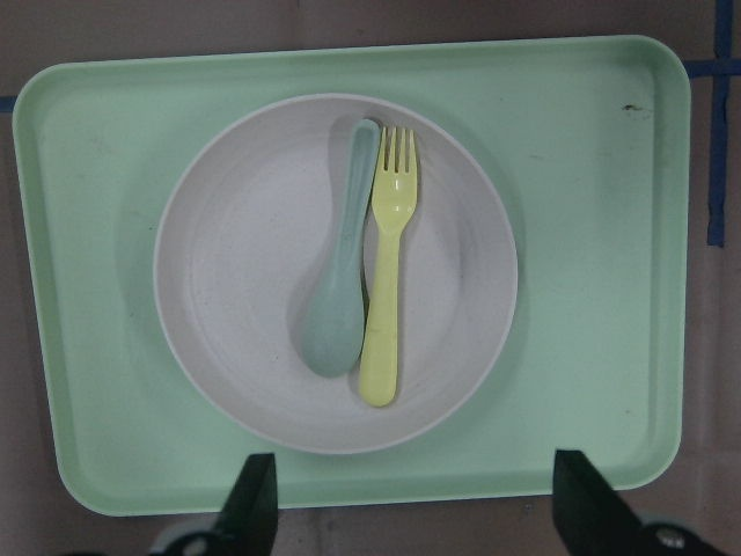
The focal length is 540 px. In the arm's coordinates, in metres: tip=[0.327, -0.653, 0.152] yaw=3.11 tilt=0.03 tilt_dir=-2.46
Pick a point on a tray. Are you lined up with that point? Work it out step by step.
Tray: pixel (574, 124)
Spot straight below the gripper: (390, 356)
Error right in the image ≈ 0.110 m
Error up in the image ≈ 0.133 m
Image right, in the arm's axes = (cos(yaw), sin(yaw)) = (cos(3.11), sin(3.11)) = (-1.000, 0.032)
Image up, in the arm's axes = (-sin(yaw), cos(yaw)) = (-0.032, -1.000)
Move = error right · image right + error up · image up = 0.110 · (-1.000, 0.032) + 0.133 · (-0.032, -1.000) = (-0.114, -0.129) m
Target = tip + move = (0.327, -0.653) + (-0.114, -0.129) = (0.213, -0.782) m
Distance to move = √((-0.114)² + (-0.129)²) = 0.172 m
Lined up (within 0.02 m)? 0.172 ≥ 0.02, so no
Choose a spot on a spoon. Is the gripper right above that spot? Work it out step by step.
Spoon: pixel (336, 313)
Spot straight below the gripper: (390, 356)
Error right in the image ≈ -0.031 m
Error up in the image ≈ 0.026 m
Image right, in the arm's axes = (cos(yaw), sin(yaw)) = (cos(3.11), sin(3.11)) = (-1.000, 0.032)
Image up, in the arm's axes = (-sin(yaw), cos(yaw)) = (-0.032, -1.000)
Move = error right · image right + error up · image up = -0.031 · (-1.000, 0.032) + 0.026 · (-0.032, -1.000) = (0.030, -0.027) m
Target = tip + move = (0.327, -0.653) + (0.030, -0.027) = (0.357, -0.680) m
Distance to move = √(0.030² + (-0.027)²) = 0.040 m
Lined up (within 0.02 m)? 0.040 ≥ 0.02, so no
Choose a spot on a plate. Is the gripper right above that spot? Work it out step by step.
Plate: pixel (246, 234)
Spot straight below the gripper: (390, 356)
Error right in the image ≈ -0.081 m
Error up in the image ≈ 0.072 m
Image right, in the arm's axes = (cos(yaw), sin(yaw)) = (cos(3.11), sin(3.11)) = (-1.000, 0.032)
Image up, in the arm's axes = (-sin(yaw), cos(yaw)) = (-0.032, -1.000)
Move = error right · image right + error up · image up = -0.081 · (-1.000, 0.032) + 0.072 · (-0.032, -1.000) = (0.079, -0.075) m
Target = tip + move = (0.327, -0.653) + (0.079, -0.075) = (0.406, -0.728) m
Distance to move = √(0.079² + (-0.075)²) = 0.109 m
Lined up (within 0.02 m)? 0.109 ≥ 0.02, so no
